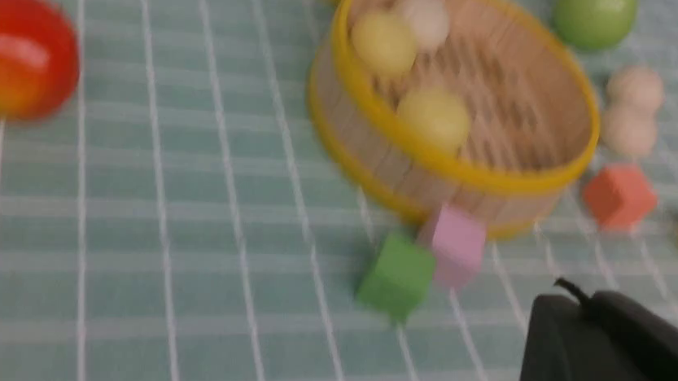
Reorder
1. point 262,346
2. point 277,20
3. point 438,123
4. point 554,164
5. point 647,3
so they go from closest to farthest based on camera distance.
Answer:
point 262,346, point 438,123, point 554,164, point 277,20, point 647,3

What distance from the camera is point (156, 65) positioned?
52.6cm

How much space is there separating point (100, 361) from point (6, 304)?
5.8 centimetres

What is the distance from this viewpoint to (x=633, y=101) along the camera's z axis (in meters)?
0.701

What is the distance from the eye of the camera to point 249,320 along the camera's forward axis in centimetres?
42.6

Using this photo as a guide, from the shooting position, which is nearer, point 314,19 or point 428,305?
point 428,305

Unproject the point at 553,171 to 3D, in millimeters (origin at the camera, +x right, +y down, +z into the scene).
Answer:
(147, -13, 519)

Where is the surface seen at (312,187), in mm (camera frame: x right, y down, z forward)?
(-18, -2, 511)

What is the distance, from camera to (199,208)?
463 millimetres

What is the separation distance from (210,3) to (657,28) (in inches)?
21.45

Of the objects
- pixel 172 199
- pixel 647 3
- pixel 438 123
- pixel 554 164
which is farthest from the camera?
pixel 647 3

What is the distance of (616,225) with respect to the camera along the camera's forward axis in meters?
0.597

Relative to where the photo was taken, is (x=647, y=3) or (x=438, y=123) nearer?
(x=438, y=123)

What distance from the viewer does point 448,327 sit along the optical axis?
478 millimetres

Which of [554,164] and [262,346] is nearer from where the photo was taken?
[262,346]

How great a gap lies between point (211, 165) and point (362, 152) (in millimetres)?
106

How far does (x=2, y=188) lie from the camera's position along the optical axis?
0.417 m

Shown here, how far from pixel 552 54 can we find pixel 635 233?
0.160 meters

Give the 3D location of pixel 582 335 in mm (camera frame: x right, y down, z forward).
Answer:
(33, 20, 104)

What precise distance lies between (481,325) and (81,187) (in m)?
0.269

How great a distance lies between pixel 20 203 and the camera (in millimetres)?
416

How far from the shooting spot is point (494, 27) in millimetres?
650

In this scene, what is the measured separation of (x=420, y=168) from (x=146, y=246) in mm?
186
